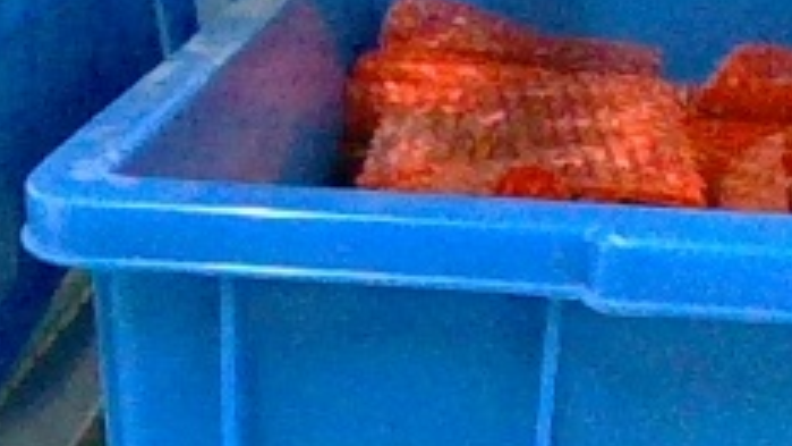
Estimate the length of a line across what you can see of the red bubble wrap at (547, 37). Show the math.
Real span ≈ 14.3 cm
Edges: (384, 17), (661, 51)
Apparent span = √((661 − 384)² + (51 − 17)²) = 279 px
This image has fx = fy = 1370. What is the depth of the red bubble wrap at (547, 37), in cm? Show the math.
Depth = focal length × real span / apparent span = 1370 × 14.3 / 279 = 70.2 cm
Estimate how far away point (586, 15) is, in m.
0.733
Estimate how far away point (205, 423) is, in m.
0.304
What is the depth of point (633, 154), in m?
0.585
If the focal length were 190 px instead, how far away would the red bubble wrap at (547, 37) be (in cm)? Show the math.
Depth = focal length × real span / apparent span = 190 × 14.3 / 279 = 9.7 cm
